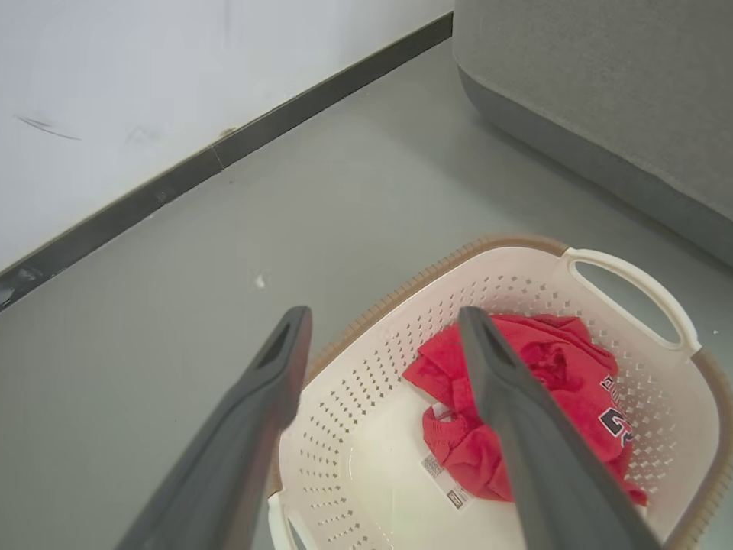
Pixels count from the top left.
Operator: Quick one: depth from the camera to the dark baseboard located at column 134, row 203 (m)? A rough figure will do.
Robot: 0.57 m
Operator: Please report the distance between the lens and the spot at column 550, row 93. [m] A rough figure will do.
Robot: 0.38 m
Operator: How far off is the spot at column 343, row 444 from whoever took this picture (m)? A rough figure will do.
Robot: 0.39 m
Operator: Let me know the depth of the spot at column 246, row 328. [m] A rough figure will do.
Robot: 0.49 m
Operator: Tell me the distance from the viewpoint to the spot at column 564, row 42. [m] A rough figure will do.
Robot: 0.35 m
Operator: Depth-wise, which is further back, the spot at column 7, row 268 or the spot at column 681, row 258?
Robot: The spot at column 7, row 268
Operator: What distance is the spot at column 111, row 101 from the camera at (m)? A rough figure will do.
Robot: 0.46 m
